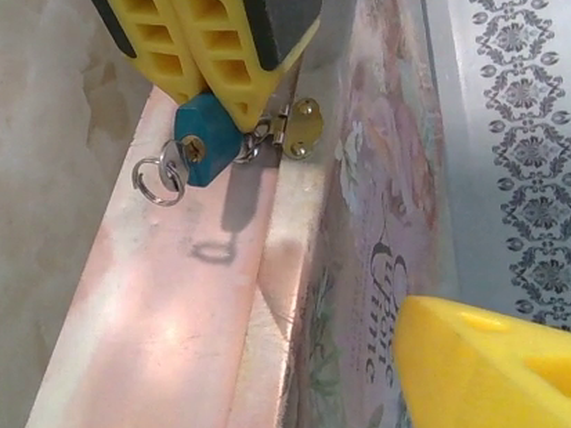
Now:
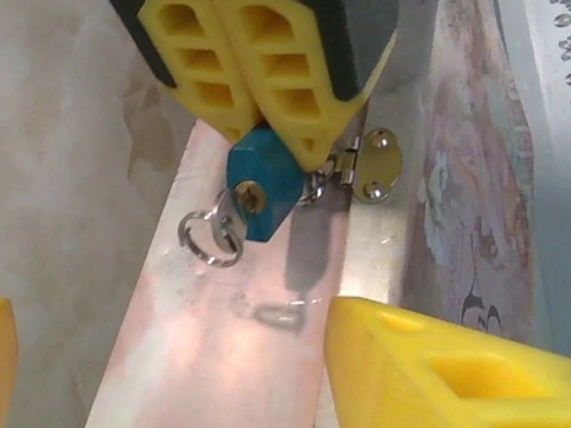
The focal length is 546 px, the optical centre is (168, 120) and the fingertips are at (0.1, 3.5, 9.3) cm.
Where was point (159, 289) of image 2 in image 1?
[117, 239]
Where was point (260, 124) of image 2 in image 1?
[204, 91]
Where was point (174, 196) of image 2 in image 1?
[130, 160]
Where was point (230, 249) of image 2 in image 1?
[174, 189]
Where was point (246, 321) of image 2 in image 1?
[190, 258]
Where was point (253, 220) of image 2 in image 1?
[195, 167]
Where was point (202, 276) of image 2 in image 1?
[155, 225]
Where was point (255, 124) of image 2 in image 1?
[200, 91]
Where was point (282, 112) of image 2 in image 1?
[221, 79]
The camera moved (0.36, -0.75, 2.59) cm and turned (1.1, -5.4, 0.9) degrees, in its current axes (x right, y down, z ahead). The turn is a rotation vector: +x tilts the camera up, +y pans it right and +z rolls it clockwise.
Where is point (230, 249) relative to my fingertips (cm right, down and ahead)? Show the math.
Same point in image 1: (174, 189)
Lens distortion: small
With the camera's turn undone = (174, 189) rotated by (-1.1, 5.4, -0.9) degrees = (227, 200)
Parallax in y = 200 - 249 = -49 px
Pixels from centre = 200 - 120 = 80 px
Depth = (focal length * move down - pixels from centre * move ahead) / parallax = (546 * (-0.75) - 80 * 2.59) / (-49) = (-409.5 - 207.2) / (-49) = -616.7 / (-49) = 12.6 cm
Right of the camera = (x - centre x) * depth / focal length = (230 - 168) * 12.6 / 546 = 1.4 cm
Down from the camera = (y - centre y) * depth / focal length = (249 - 120) * 12.6 / 546 = 3.0 cm
From the fingertips = (right, down, depth) - fingertips = (1.4, 3.0, 12.6) - (0.1, 3.5, 9.3) = (1.3, -0.5, 3.3) cm
Would the fingertips close on that exact spot? no
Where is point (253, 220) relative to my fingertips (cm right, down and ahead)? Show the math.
Same point in image 1: (195, 167)
Lens distortion: small
With the camera's turn undone = (195, 167) rotated by (-1.1, 5.4, -0.9) degrees = (248, 177)
Parallax in y = 177 - 220 = -43 px
Pixels from centre = 177 - 120 = 57 px
Depth = (focal length * move down - pixels from centre * move ahead) / parallax = (546 * (-0.75) - 57 * 2.59) / (-43) = (-409.5 - 147.63) / (-43) = -557.13 / (-43) = 13.0 cm
Right of the camera = (x - centre x) * depth / focal length = (253 - 168) * 13.0 / 546 = 2.0 cm
Down from the camera = (y - centre y) * depth / focal length = (220 - 120) * 13.0 / 546 = 2.4 cm
From the fingertips = (right, down, depth) - fingertips = (2.0, 2.4, 13.0) - (0.1, 3.5, 9.3) = (1.9, -1.1, 3.7) cm
Would the fingertips close on that exact spot? no
